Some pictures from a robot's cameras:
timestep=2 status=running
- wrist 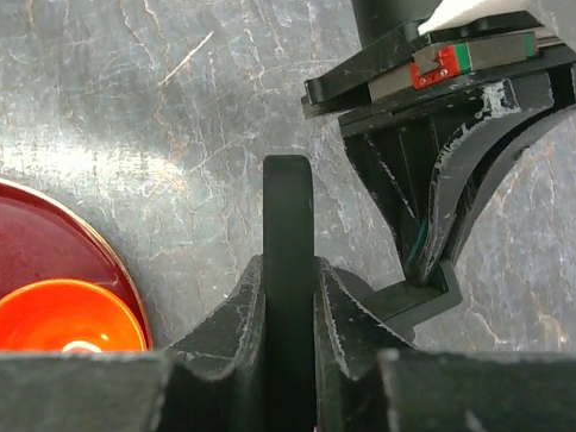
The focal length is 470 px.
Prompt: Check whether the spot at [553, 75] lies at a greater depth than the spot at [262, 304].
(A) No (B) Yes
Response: B

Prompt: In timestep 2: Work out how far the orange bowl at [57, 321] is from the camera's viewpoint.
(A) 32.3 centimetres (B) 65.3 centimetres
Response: A

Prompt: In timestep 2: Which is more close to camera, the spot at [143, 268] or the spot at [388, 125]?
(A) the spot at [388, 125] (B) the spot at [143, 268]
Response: A

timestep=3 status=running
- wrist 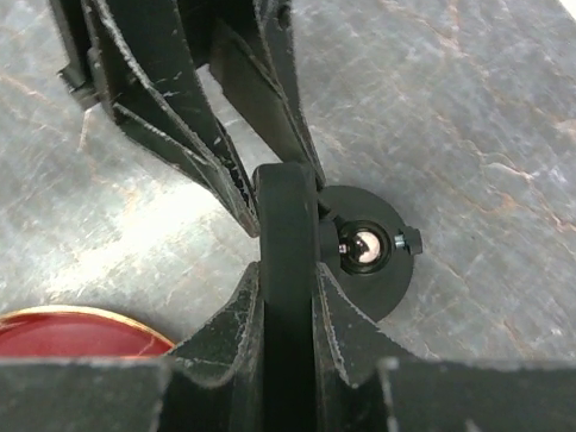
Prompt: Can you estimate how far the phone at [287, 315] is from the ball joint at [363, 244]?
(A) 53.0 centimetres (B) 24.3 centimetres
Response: B

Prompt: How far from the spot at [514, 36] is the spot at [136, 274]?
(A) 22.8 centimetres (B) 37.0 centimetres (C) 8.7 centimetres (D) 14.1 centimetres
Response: B

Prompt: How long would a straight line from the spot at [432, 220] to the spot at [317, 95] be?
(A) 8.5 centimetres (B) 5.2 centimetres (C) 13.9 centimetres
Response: C

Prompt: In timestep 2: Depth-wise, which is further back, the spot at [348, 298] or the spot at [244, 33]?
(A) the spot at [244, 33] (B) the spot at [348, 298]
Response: A

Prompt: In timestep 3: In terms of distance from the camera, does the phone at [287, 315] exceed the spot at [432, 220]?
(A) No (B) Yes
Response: A

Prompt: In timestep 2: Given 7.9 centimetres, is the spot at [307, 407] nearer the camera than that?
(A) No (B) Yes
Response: A

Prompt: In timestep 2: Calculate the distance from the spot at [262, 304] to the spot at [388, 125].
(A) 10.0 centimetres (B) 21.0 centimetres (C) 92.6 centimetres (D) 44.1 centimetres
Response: A

